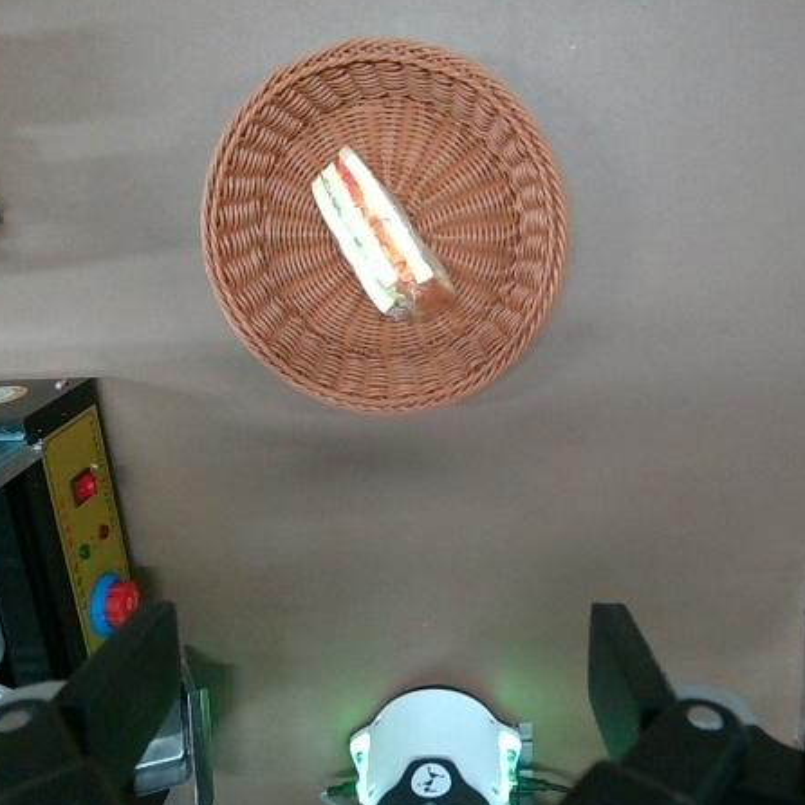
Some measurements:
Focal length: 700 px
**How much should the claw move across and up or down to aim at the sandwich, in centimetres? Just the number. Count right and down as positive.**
(-3.2, -10.3)

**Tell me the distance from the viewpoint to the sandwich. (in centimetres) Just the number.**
51.4

